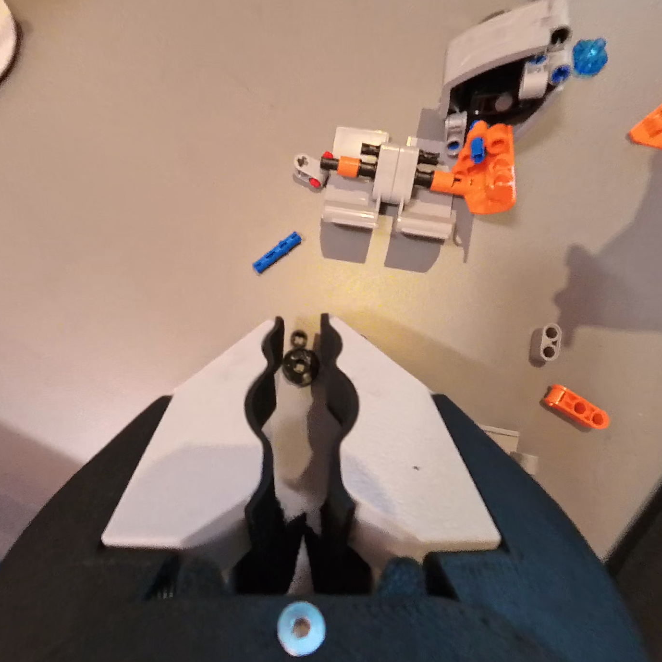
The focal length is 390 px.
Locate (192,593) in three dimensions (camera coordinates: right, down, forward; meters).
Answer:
(-0.020, 0.038, 0.052)

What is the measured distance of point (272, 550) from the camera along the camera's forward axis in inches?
6.00

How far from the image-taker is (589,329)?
174mm

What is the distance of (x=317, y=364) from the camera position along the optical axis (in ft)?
0.533

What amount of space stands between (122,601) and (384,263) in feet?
0.495

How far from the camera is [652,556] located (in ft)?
0.477

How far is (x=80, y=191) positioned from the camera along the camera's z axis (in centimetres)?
17.3

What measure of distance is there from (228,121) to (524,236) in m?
0.142

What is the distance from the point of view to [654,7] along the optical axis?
20.0 cm

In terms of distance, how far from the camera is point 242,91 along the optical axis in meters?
0.185

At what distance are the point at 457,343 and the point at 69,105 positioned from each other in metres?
0.207

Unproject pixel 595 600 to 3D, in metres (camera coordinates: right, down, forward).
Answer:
(0.038, 0.039, 0.055)

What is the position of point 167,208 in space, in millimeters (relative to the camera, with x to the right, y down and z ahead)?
(-74, -54, 174)

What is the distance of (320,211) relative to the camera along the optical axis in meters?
0.177

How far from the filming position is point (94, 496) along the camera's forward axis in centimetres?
6.5

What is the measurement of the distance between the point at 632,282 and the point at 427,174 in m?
0.100
